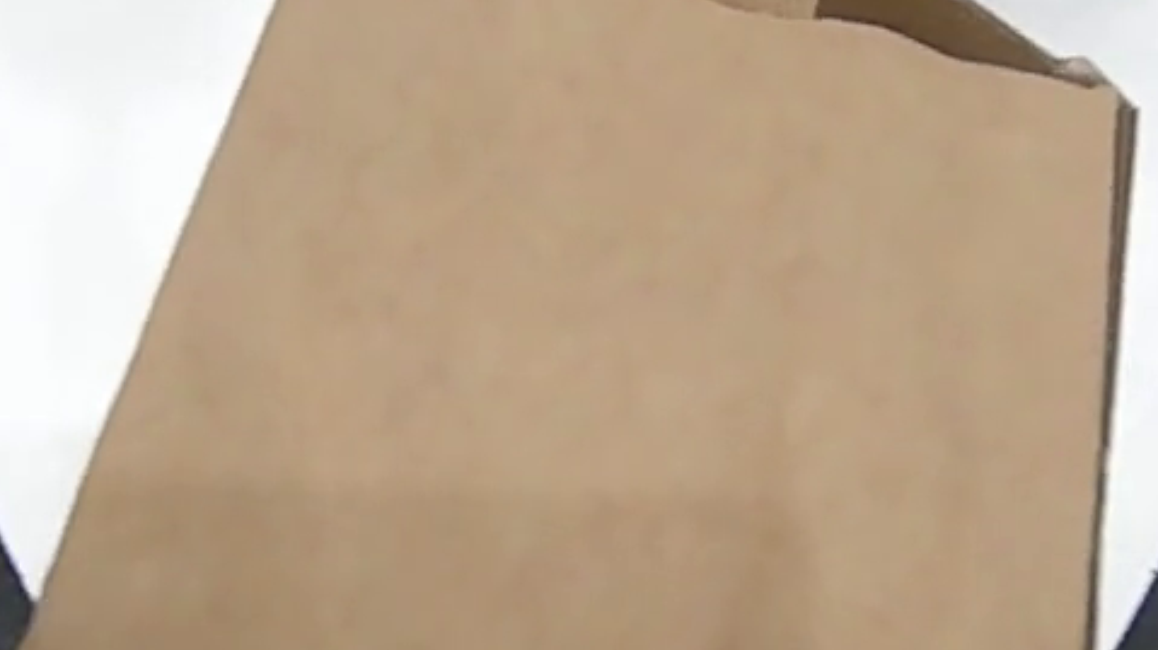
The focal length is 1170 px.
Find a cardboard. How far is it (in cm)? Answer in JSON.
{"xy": [608, 438], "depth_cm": 9.1}
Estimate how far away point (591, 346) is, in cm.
9.3
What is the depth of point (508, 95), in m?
0.10
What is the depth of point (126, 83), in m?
0.19
